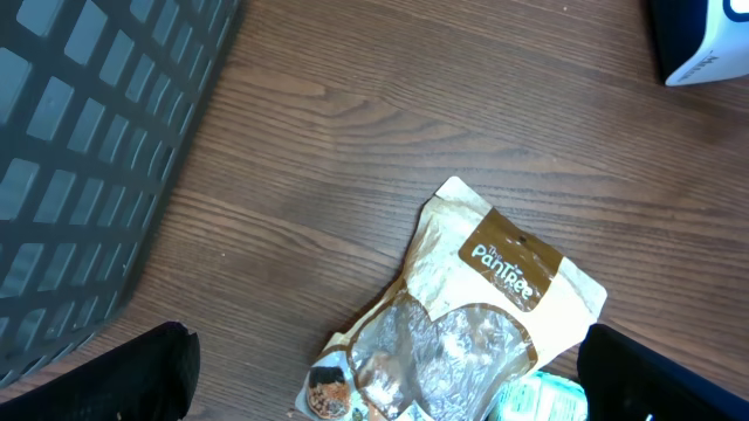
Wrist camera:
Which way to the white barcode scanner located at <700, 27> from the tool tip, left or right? Right.
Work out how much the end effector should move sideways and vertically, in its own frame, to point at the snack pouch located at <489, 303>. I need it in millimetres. Right by 86 mm, down by 116 mm.
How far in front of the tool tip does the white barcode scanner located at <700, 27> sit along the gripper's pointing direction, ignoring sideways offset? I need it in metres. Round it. About 0.26 m.
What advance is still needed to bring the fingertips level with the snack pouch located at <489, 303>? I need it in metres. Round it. About 0.16 m.
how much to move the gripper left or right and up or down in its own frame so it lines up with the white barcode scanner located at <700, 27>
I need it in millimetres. Right by 254 mm, up by 72 mm.
